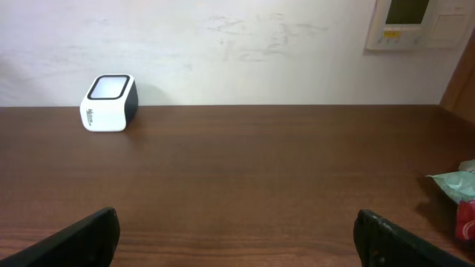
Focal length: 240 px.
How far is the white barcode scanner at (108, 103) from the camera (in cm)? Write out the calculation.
Physical span ≈ 11.2 cm
Edge pixels: (82, 103), (137, 103)
Span in pixels = 137 - 82 = 55 px
Depth = focal length × physical span / span in pixels = 240 × 11.2 / 55 = 48.9 cm
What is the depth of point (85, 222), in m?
0.077
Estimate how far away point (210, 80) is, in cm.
59.9
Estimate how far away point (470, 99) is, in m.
0.562
